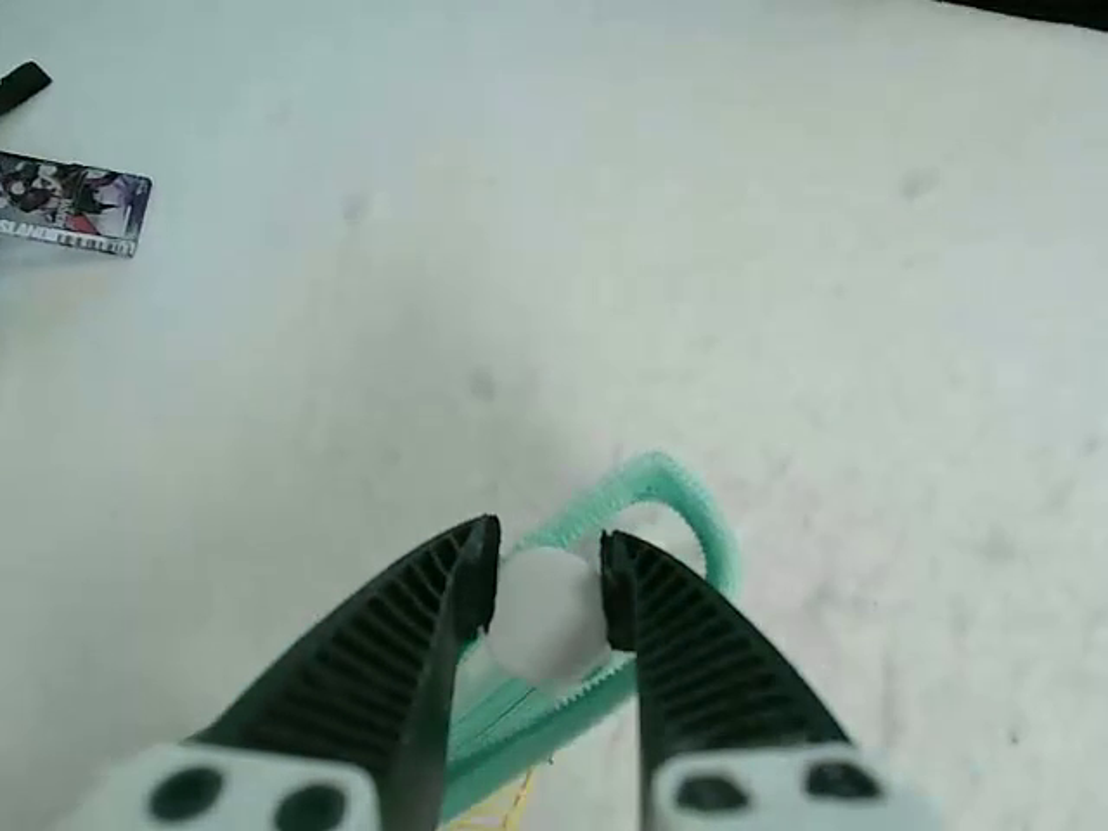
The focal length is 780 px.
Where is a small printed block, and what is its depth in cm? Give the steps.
Position in the image: (70, 206)
Endpoints: (62, 244), (77, 162)
Apparent size = sqrt((77 - 62)^2 + (244 - 162)^2) = 83 px
Real size ≈ 4.6 cm
Distance from the camera = focal length * real size / apparent size = 780 * 4.6 / 83 = 43.2 cm
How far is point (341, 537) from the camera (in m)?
0.35
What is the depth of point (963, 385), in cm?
33.6
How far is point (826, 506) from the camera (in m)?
0.33
